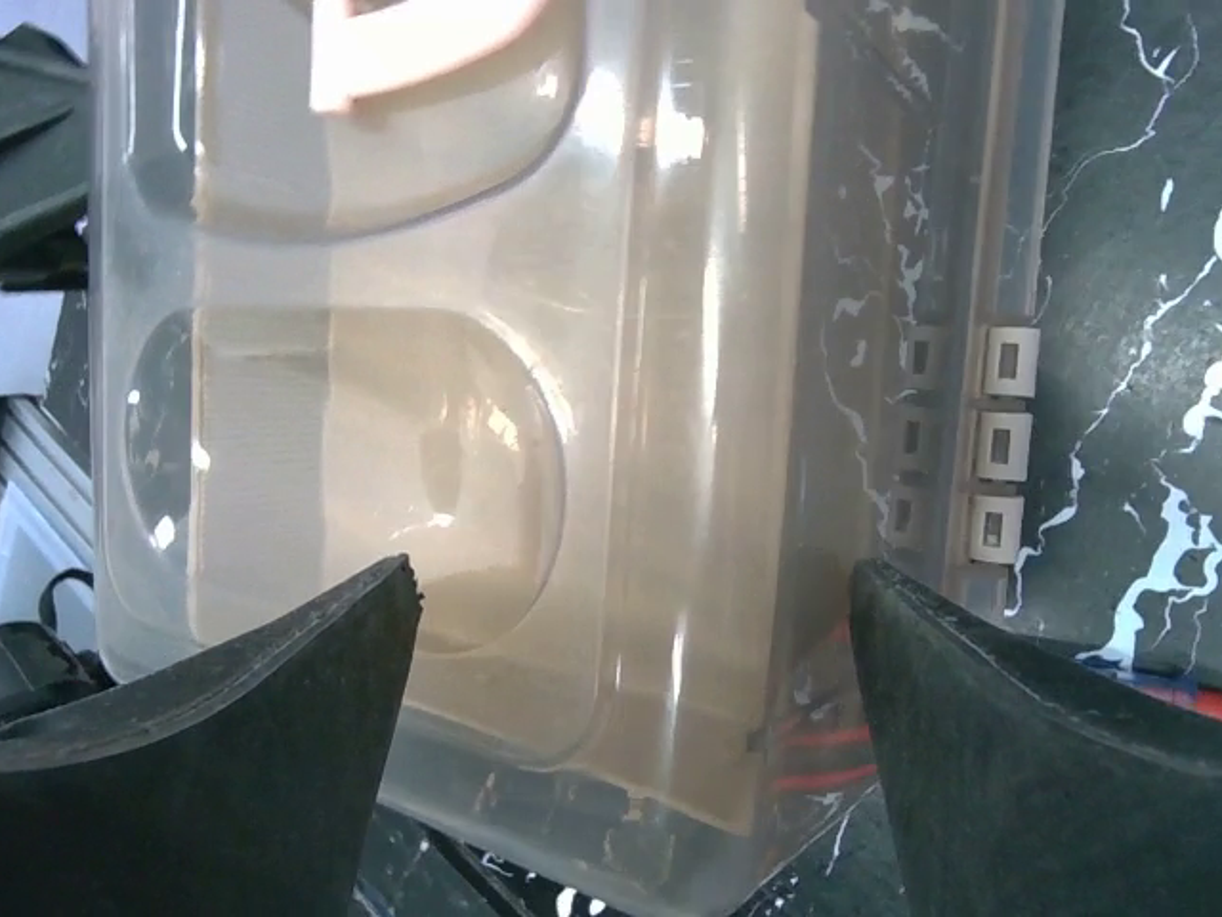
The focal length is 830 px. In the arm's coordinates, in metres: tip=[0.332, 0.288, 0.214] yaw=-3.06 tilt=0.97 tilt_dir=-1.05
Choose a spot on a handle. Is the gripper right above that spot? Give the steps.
Handle: at (388, 48)
Spot straight below the gripper: (597, 564)
Gap right in the image ≈ -0.038 m
Gap up in the image ≈ 0.096 m
Image right, in the arm's axes = (cos(yaw), sin(yaw)) = (cos(-3.06), sin(-3.06)) = (-0.997, -0.082)
Image up, in the arm's axes = (-sin(yaw), cos(yaw)) = (0.082, -0.997)
Move = gap right × image right + gap up × image up = -0.038 × (-0.997, -0.082) + 0.096 × (0.082, -0.997) = (0.046, -0.093) m
Goal = tip + move = (0.332, 0.288) + (0.046, -0.093) = (0.378, 0.195) m
Distance to move = √(0.046² + (-0.093)²) = 0.104 m
Lined up (within 0.02 m)? 0.104 ≥ 0.02, so no
